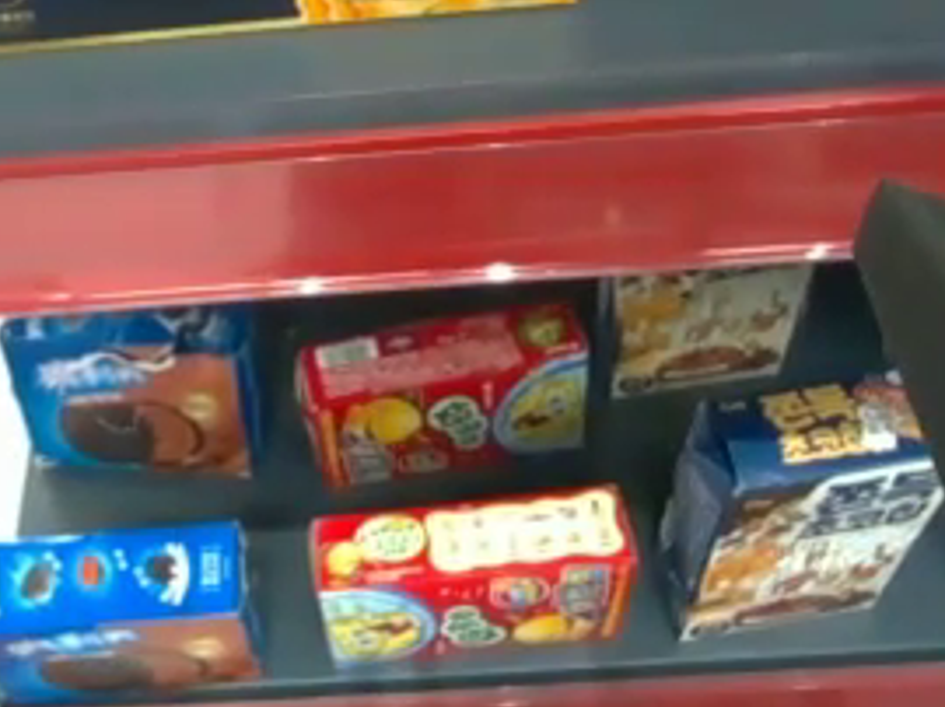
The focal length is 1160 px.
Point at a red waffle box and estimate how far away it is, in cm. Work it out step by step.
Pixel: (442, 397)
Opposite edges: (305, 416), (585, 375)
Size in the image = sqrt((585 - 305)^2 + (416 - 375)^2) = 283 px
True size ≈ 14.0 cm
Distance from the camera = focal length * true size / size in the image = 1160 * 14.0 / 283 = 57.4 cm
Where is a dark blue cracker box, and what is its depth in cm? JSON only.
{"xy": [99, 614], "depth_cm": 51.6}
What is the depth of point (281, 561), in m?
0.578
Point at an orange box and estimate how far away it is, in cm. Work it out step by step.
Pixel: (505, 572)
Opposite edges: (319, 593), (636, 559)
Size in the image = sqrt((636 - 319)^2 + (593 - 559)^2) = 319 px
True size ≈ 14.0 cm
Distance from the camera = focal length * true size / size in the image = 1160 * 14.0 / 319 = 50.9 cm
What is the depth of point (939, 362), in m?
0.108
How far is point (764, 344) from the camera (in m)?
0.603
